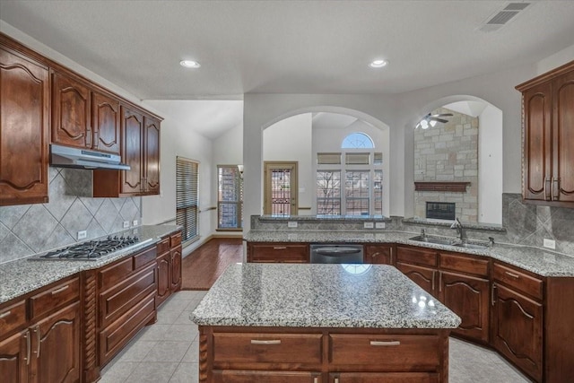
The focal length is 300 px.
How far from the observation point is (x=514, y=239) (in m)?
2.92

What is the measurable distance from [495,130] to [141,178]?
21.1ft

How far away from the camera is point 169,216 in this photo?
522cm

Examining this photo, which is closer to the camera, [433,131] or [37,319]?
[37,319]

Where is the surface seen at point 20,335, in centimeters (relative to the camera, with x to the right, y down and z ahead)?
(-146, 79, 162)

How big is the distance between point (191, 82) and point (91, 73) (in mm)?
1016

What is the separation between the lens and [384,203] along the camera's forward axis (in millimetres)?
4074

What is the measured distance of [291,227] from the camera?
3830 mm

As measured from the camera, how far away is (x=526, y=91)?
8.36 feet

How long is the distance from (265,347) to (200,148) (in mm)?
6408

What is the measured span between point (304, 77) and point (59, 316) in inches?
117

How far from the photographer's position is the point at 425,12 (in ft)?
6.60

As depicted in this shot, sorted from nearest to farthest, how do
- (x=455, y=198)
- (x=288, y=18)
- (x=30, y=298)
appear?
(x=30, y=298)
(x=288, y=18)
(x=455, y=198)

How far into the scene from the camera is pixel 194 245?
670 cm

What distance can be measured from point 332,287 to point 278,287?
0.30 meters

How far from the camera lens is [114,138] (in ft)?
9.51

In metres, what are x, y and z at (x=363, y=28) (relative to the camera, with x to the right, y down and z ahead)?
(0.58, -1.23, 2.22)

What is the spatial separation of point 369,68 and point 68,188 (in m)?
3.15

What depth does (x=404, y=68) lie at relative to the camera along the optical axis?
9.87 ft

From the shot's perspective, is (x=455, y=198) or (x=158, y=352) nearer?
(x=158, y=352)

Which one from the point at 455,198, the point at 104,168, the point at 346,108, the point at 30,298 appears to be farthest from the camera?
the point at 455,198

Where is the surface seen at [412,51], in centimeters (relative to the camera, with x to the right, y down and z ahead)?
(111, -124, 262)

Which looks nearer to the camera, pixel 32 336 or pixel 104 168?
pixel 32 336
